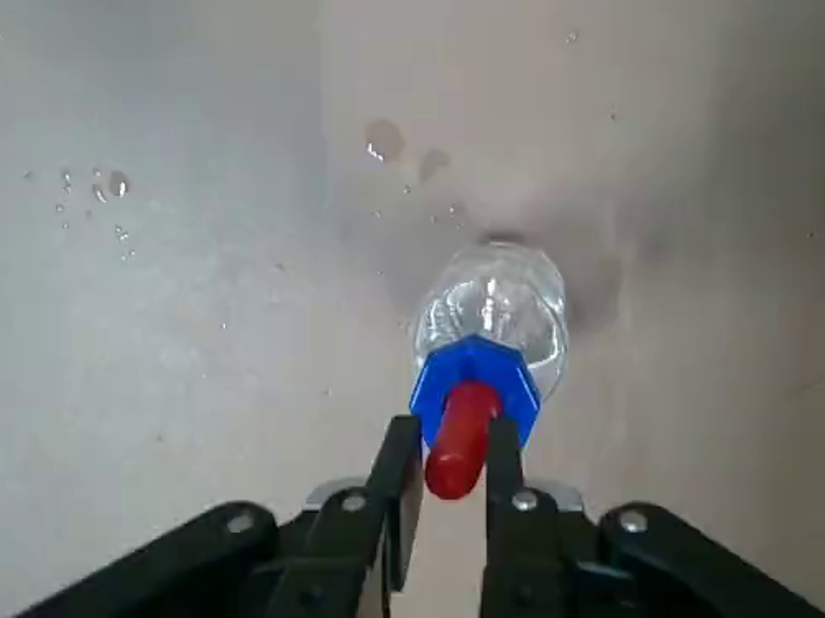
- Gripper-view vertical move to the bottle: up
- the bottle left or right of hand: right
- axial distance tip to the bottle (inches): 3
